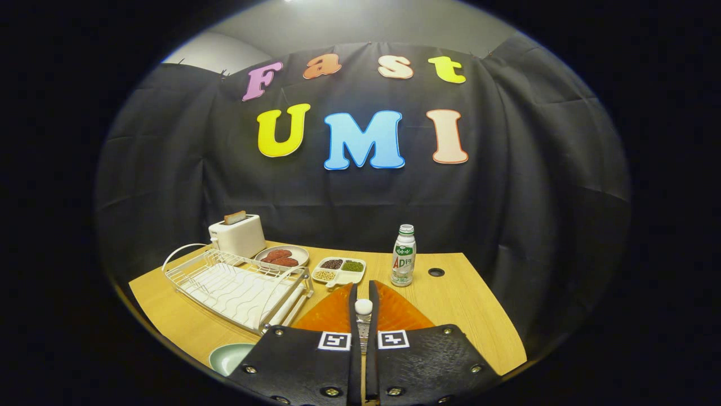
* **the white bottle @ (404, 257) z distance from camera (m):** 0.458
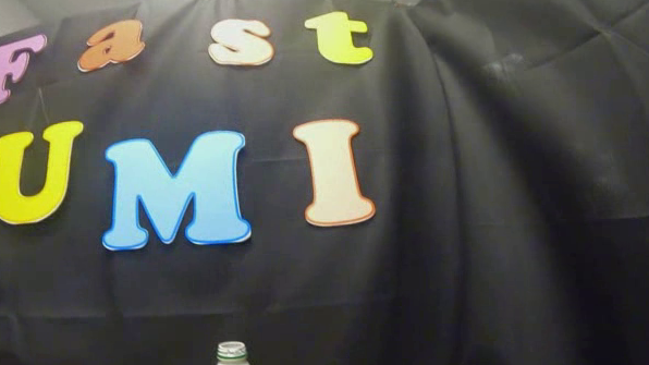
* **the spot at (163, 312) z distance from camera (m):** 0.674
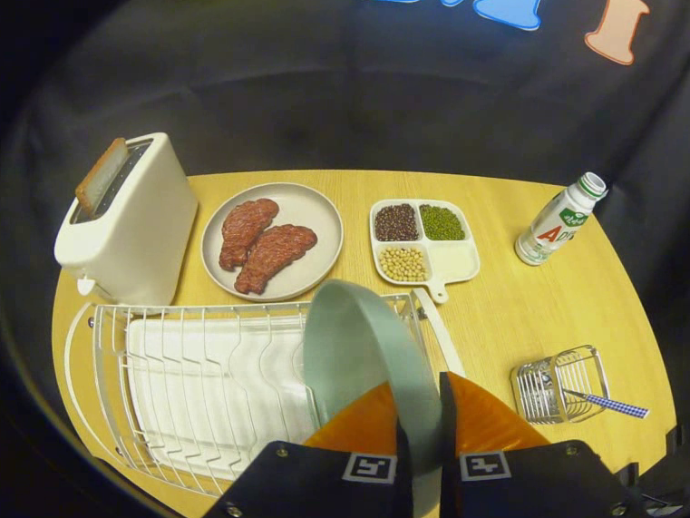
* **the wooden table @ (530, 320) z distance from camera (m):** 0.366
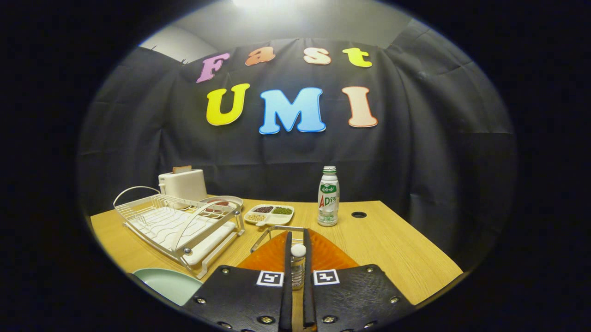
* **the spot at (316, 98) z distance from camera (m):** 0.727
